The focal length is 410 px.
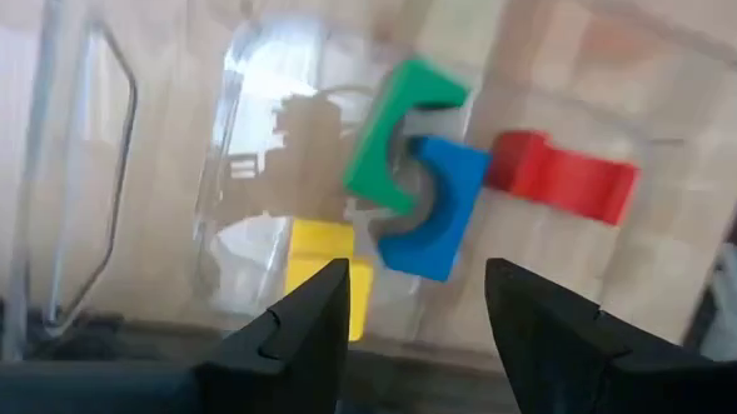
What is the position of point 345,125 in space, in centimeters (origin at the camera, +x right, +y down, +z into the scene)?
(-1.1, -3.9, 19.5)

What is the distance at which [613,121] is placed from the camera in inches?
8.63

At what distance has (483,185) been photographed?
0.212 m

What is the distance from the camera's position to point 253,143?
190 millimetres

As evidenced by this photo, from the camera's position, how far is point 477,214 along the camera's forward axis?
21.7cm

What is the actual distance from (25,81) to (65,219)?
60mm

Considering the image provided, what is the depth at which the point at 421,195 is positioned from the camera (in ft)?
0.685

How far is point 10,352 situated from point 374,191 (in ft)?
0.481

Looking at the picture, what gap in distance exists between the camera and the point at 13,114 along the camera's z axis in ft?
0.564

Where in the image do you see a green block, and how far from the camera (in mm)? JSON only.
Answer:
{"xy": [392, 123], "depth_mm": 164}

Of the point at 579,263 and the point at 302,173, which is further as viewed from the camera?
the point at 579,263

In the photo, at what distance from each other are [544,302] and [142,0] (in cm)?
19.1

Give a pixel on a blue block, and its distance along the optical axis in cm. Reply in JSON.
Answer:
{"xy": [438, 212], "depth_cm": 19.5}

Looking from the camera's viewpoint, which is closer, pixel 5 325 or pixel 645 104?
pixel 5 325

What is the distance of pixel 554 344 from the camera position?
0.069m

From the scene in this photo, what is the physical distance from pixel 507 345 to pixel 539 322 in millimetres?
17

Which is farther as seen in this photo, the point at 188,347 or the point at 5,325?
the point at 188,347

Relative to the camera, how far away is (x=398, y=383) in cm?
23.0

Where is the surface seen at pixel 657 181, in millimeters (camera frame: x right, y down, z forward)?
(169, -15, 232)

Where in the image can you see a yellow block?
(323, 262)

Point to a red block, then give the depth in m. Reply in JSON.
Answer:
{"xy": [567, 178], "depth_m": 0.192}
